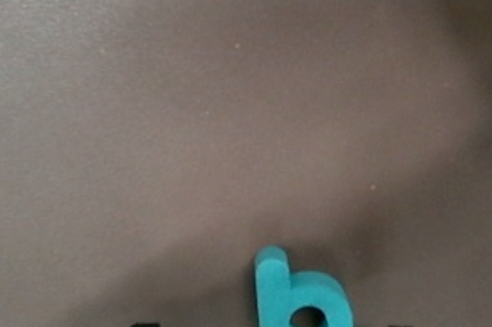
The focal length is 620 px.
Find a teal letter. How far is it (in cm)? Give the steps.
Position in the image: (285, 291)
Edges: (257, 308), (349, 303)
Span in pixels = sqrt((349 - 257)^2 + (308 - 303)^2) = 92 px
True span ≈ 2.4 cm
Distance = focal length * true span / span in pixels = 620 * 2.4 / 92 = 16.2 cm
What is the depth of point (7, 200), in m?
0.154
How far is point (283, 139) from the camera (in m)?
0.156
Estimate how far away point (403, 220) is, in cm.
16.4
